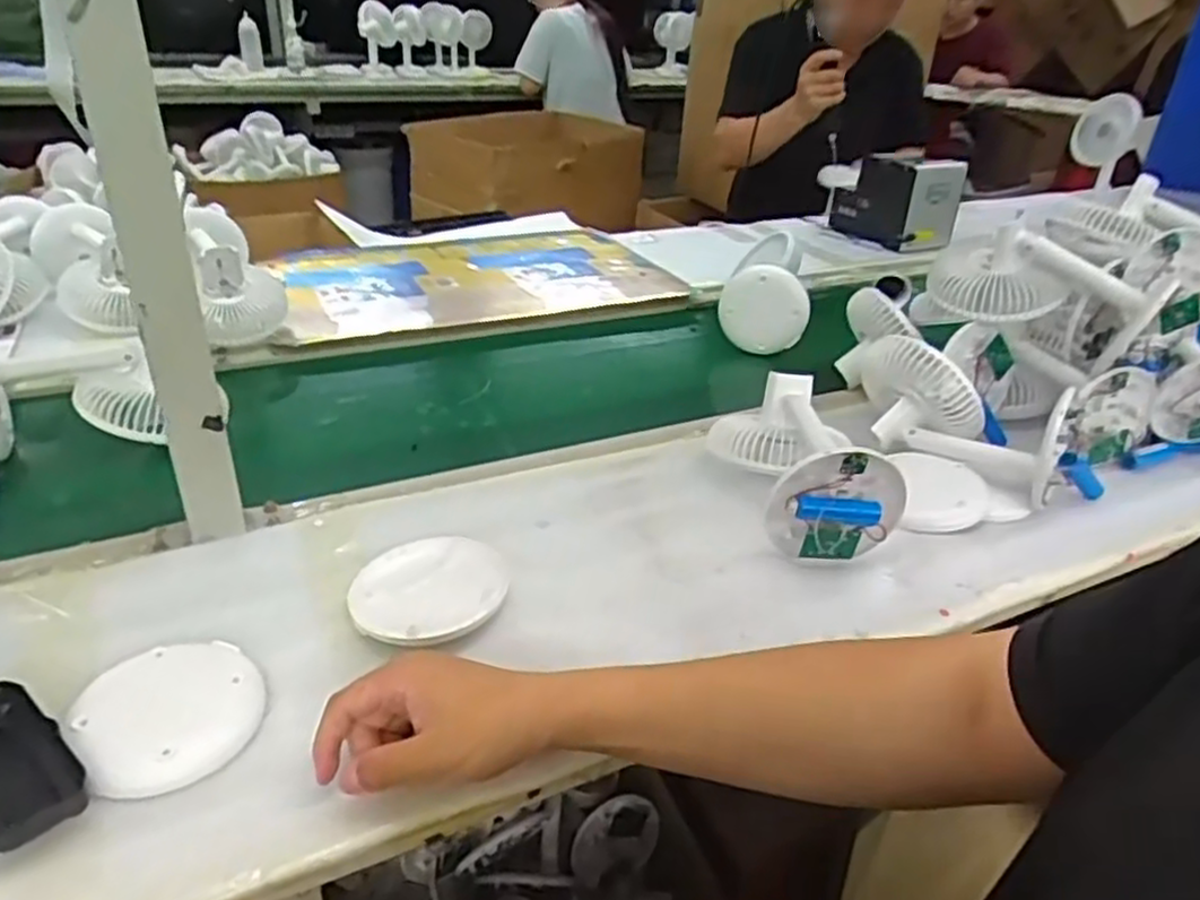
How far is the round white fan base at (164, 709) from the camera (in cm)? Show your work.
Edges: (80, 763), (261, 672)
Real span ≈ 12.1 cm
Span in the image = √((261 − 80)² + (763 − 672)²) = 203 px
Focal length ≈ 820 px
Distance from the camera = focal length × real span / span in the image = 820 × 12.1 / 203 = 48.9 cm
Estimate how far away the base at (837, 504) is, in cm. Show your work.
Edges: (767, 505), (905, 504)
Real span ≈ 10.7 cm
Span in the image = √((905 − 767)² + (505 − 504)²) = 138 px
Distance from the camera = focal length × real span / span in the image = 820 × 10.7 / 138 = 63.6 cm
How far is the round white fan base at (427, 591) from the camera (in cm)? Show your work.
Edges: (348, 612), (508, 568)
Real span ≈ 11.9 cm
Span in the image = √((508 − 348)² + (612 − 568)²) = 166 px
Distance from the camera = focal length × real span / span in the image = 820 × 11.9 / 166 = 58.8 cm
